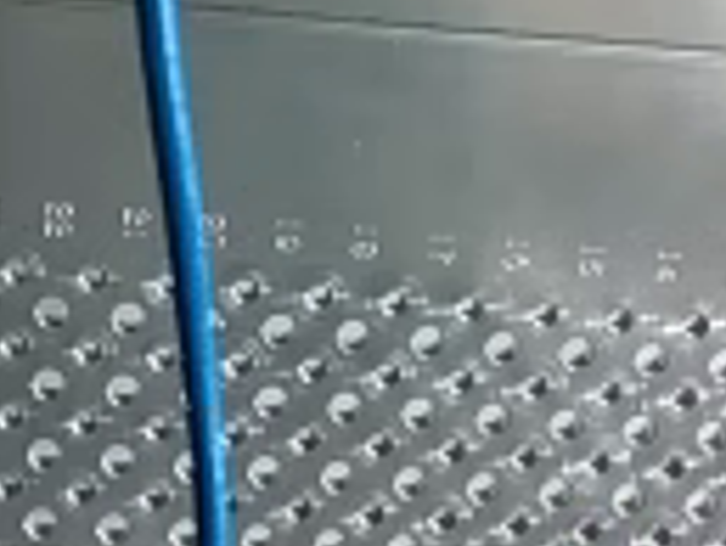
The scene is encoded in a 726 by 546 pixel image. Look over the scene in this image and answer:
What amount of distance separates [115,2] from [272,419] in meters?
0.116

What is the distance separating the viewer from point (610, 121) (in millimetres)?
442

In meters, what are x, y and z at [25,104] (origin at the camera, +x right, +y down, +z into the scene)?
(-0.085, -0.043, 0.428)

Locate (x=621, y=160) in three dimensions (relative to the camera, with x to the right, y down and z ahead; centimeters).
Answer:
(6.6, -2.8, 44.5)

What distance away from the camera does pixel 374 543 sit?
46.3 cm

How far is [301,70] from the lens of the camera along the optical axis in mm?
432

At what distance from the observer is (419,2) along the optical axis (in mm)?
431

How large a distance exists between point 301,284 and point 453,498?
74 millimetres

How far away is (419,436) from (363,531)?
3.1cm

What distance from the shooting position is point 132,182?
435mm

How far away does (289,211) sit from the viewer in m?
0.440

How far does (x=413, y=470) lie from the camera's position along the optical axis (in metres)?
0.460

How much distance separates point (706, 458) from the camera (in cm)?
46.6

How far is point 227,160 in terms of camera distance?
0.435m

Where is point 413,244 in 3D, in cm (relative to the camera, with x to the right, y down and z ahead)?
(1.3, -0.7, 44.5)
